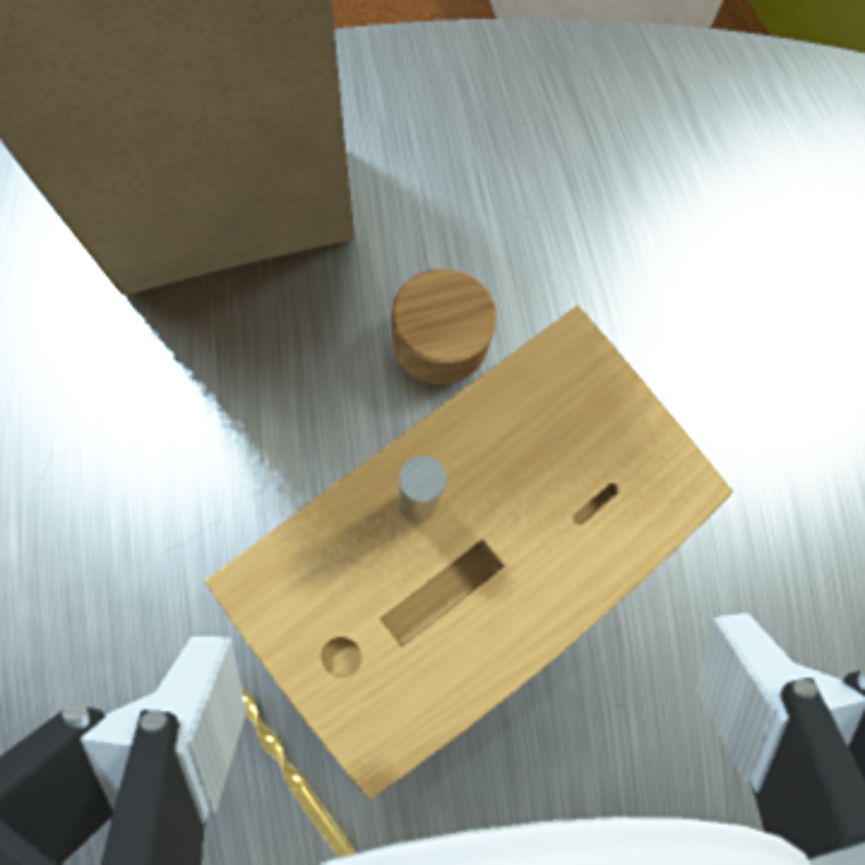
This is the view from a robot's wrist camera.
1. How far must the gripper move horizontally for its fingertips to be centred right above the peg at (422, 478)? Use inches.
about 1.8 inches
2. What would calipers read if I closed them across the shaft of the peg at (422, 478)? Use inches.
about 0.4 inches
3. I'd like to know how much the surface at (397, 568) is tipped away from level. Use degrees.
about 0 deg
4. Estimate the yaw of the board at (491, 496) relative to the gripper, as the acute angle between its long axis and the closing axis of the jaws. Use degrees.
about 36 deg
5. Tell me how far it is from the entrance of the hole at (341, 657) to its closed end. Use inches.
about 0.2 inches
